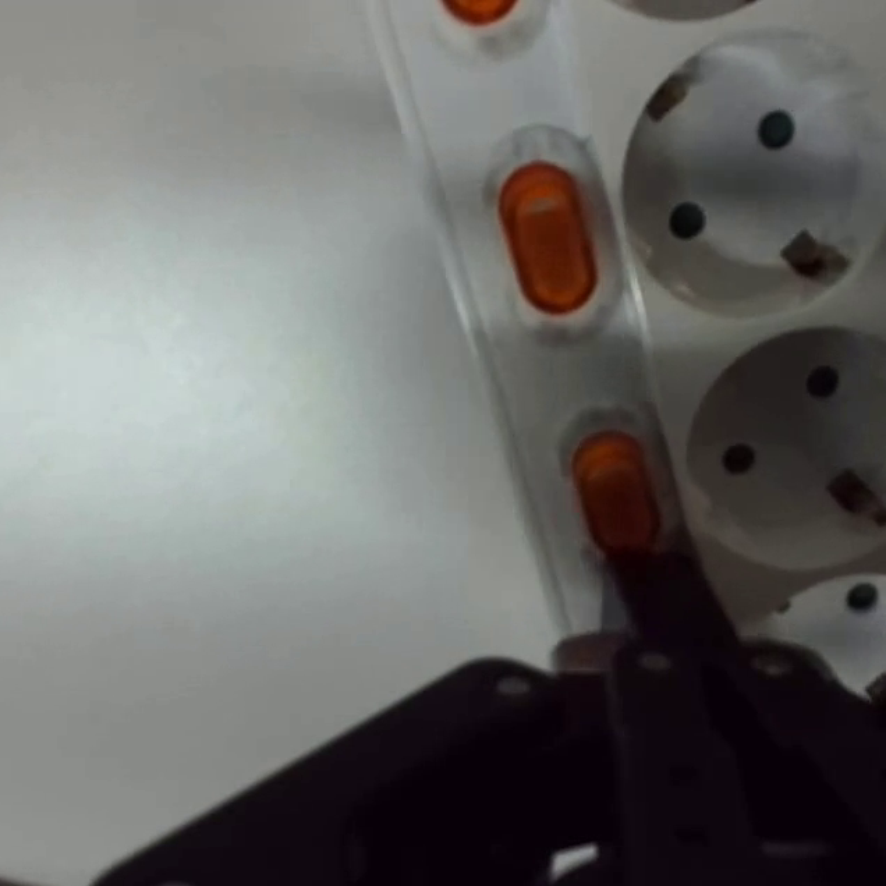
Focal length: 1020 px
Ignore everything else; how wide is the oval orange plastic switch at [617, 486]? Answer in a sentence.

It measures about 1.2 cm.

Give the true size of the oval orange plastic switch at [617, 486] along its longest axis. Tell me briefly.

Maybe 2.1 cm.

